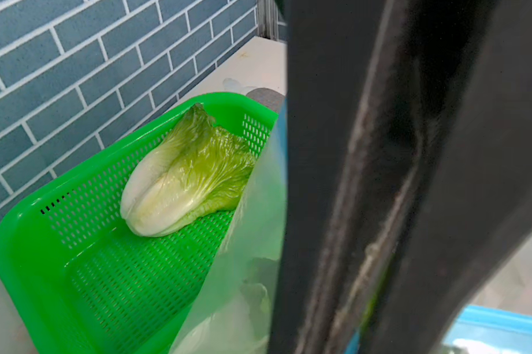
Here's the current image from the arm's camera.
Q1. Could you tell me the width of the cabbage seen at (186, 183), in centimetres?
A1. 10.9 centimetres

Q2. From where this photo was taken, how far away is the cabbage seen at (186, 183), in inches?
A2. 19.0 inches

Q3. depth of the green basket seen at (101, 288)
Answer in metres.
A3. 0.488 metres

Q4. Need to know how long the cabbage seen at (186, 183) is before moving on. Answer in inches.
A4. 6.5 inches

